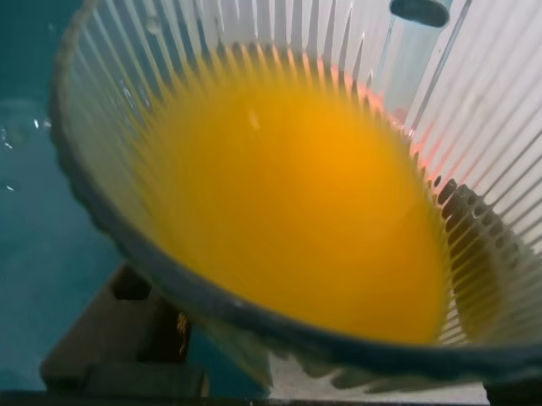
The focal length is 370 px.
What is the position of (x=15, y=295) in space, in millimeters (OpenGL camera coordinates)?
(-120, -44, -178)

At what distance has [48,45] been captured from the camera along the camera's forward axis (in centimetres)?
17.4

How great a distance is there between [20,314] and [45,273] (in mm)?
21

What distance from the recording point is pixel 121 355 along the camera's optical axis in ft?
0.229

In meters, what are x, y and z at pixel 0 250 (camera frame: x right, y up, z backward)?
(-0.127, -0.022, -0.179)

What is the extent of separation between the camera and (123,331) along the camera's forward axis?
0.074 m

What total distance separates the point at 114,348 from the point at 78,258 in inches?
5.67

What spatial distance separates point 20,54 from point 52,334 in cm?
13.1

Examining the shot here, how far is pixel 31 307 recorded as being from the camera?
0.180 m

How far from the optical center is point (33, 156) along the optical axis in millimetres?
193

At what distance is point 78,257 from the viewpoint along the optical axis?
0.197m

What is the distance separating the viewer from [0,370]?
0.168 metres

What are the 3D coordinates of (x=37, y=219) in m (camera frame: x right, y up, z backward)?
(-0.116, -0.009, -0.190)

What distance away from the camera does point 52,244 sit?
0.627 feet

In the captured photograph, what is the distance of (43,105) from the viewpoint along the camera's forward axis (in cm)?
19.4
